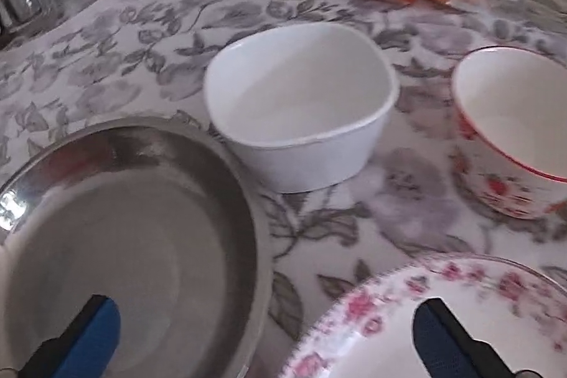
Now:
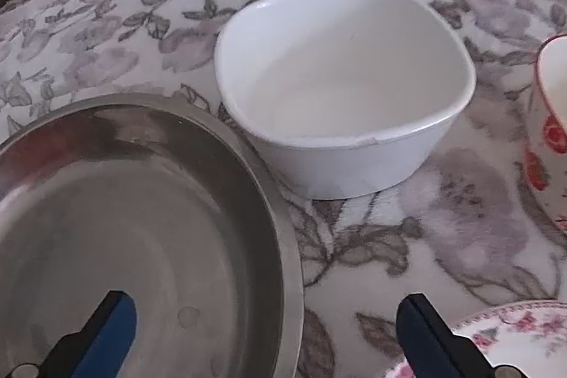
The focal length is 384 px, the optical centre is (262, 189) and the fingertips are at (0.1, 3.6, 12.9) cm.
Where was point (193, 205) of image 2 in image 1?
[192, 201]
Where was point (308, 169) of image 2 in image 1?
[276, 168]
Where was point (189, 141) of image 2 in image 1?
[187, 153]
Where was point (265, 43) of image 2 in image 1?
[243, 74]
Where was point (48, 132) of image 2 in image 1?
[68, 151]
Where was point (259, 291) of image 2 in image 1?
[242, 262]
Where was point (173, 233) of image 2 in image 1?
[176, 224]
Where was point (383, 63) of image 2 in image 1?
[337, 85]
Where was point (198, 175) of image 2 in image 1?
[195, 178]
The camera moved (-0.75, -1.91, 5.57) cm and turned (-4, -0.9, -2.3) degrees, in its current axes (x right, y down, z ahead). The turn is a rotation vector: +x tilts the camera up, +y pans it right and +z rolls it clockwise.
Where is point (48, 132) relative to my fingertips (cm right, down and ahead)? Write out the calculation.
Same point in image 1: (68, 151)
Lens distortion: too large to triangulate
Estimated depth: about 21.0 cm
Right of the camera: about -13.3 cm
Down from the camera: about -3.6 cm
From the fingertips = (right, down, depth) - fingertips = (-13.3, -3.6, 21.0) - (0.1, 3.6, 12.9) = (-13.4, -7.2, 8.1) cm
Would the fingertips close on that exact spot? no
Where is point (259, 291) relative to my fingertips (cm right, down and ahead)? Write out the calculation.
Same point in image 1: (242, 262)
Lens distortion: small
Corrected for the turn = (242, 262) rotated by (4, 0.9, 2.3) degrees = (246, 234)
Shift in y = 234 - 291 = -57 px
Pixels from centre = 234 - 189 = 45 px
Depth = (focal length * move down - pixels from centre * move ahead) / shift = (384 * (-1.91) - 45 * 5.57) / (-57) = (-733.44 - 250.65) / (-57) = -984.09 / (-57) = 17.3 cm
Right of the camera = (x - centre x) * depth / focal length = (259 - 262) * 17.3 / 384 = -0.1 cm
Down from the camera = (y - centre y) * depth / focal length = (291 - 189) * 17.3 / 384 = 4.6 cm
From the fingertips = (right, down, depth) - fingertips = (-0.1, 4.6, 17.3) - (0.1, 3.6, 12.9) = (-0.2, 1.0, 4.4) cm
Would the fingertips close on that exact spot? no
